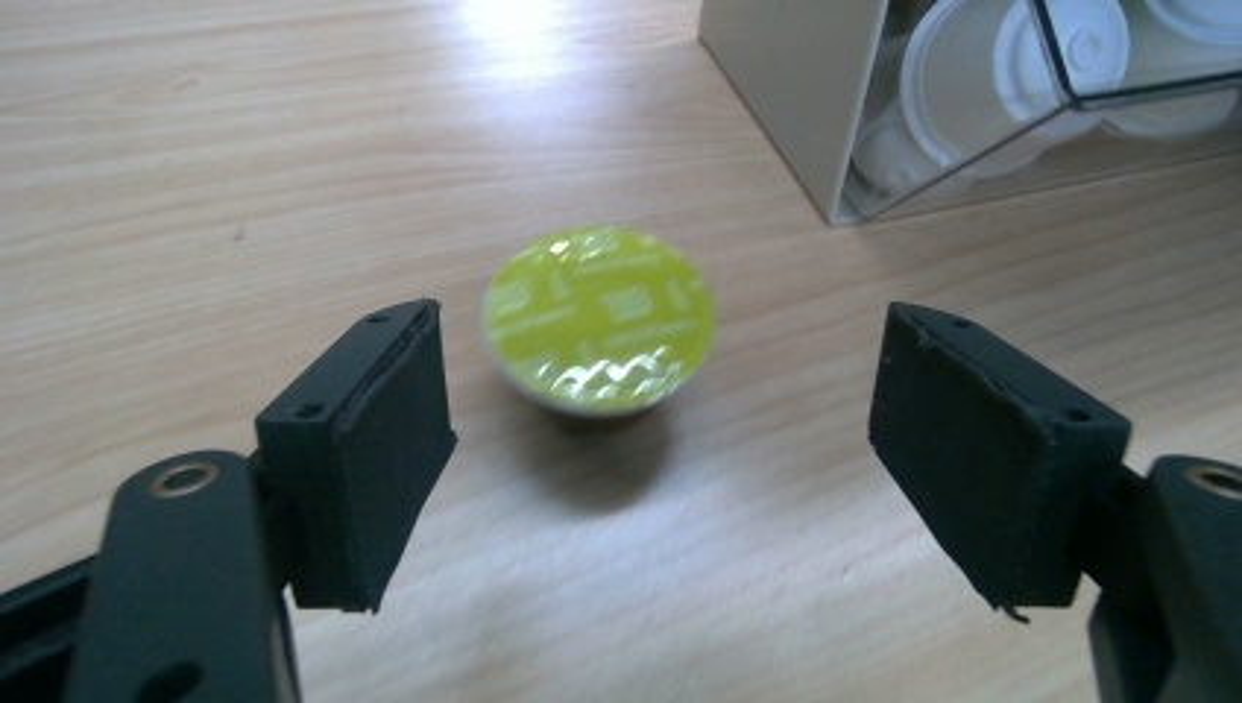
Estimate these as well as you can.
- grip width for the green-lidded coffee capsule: 2.1 inches.
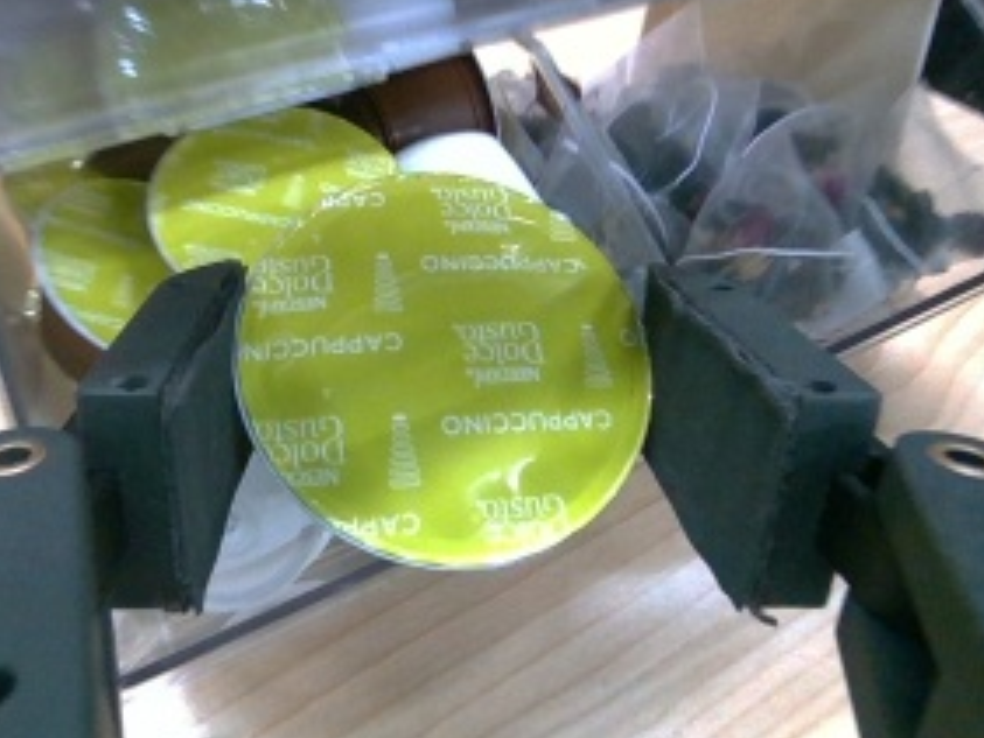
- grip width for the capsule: 2.1 inches.
